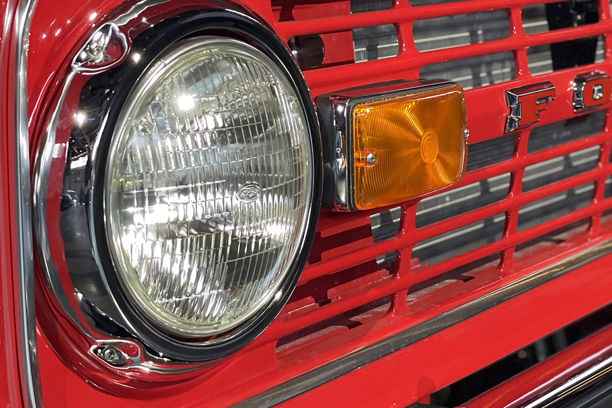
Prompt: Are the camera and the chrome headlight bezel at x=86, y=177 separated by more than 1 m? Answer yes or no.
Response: No.

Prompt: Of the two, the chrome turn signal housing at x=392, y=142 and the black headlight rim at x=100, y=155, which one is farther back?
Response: The chrome turn signal housing.

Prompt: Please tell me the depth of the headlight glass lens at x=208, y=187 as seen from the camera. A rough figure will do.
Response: About 0.84 m.

